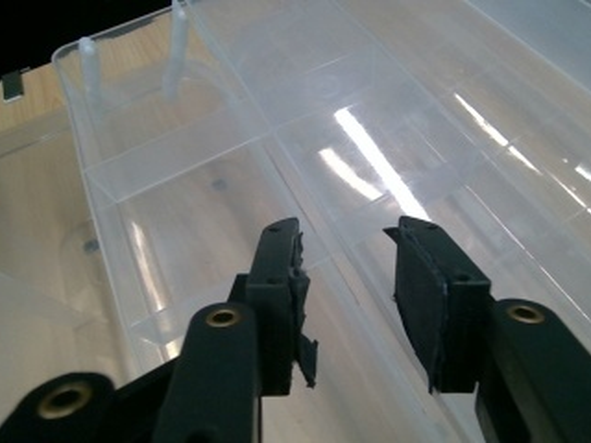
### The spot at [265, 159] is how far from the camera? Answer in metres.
Roughly 0.368m.

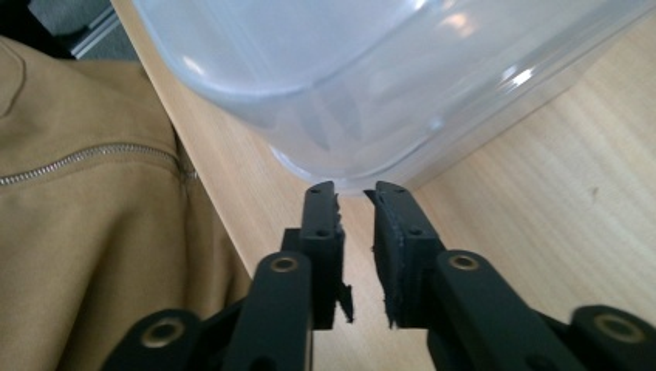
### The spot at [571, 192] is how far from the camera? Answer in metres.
Roughly 0.200m.

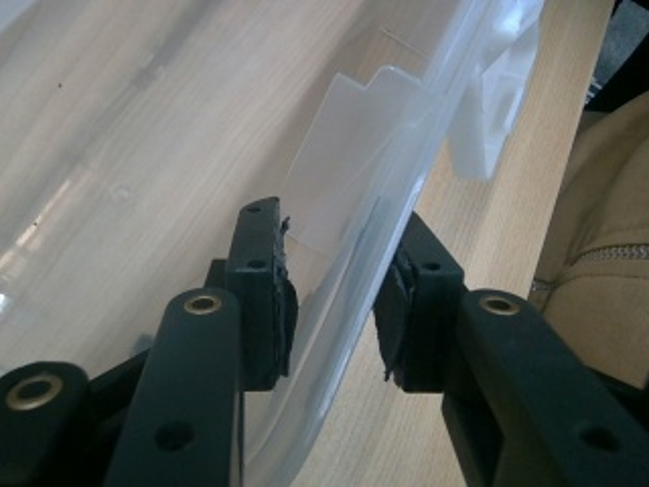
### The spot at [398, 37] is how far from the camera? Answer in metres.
Roughly 0.227m.

